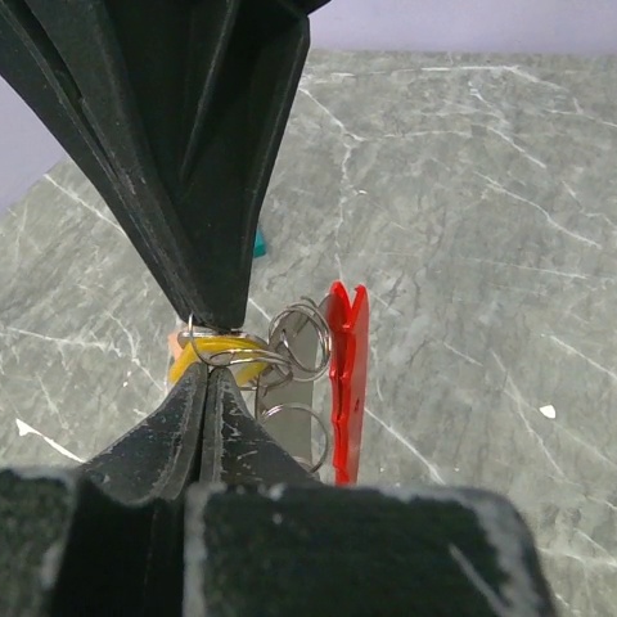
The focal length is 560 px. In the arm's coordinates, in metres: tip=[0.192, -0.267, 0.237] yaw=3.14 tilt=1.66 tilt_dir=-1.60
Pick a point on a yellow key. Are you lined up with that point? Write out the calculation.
Yellow key: at (211, 346)
Going straight down, the gripper lands at: (212, 377)
Offset right in the picture ≈ 0.005 m
Offset up in the picture ≈ -0.002 m
Picture right, in the arm's axes = (cos(yaw), sin(yaw)) = (cos(3.14), sin(3.14)) = (-1.000, 0.002)
Picture up, in the arm's axes = (-sin(yaw), cos(yaw)) = (-0.002, -1.000)
Move = offset right * picture right + offset up * picture up = 0.005 * (-1.000, 0.002) + (-0.002) * (-0.002, -1.000) = (-0.005, 0.002) m
Goal = tip + move = (0.192, -0.267) + (-0.005, 0.002) = (0.187, -0.265) m
Length of the move = sqrt((-0.005)^2 + 0.002^2) = 0.005 m
Lined up (within 0.02 m)? 0.005 < 0.02, so yes
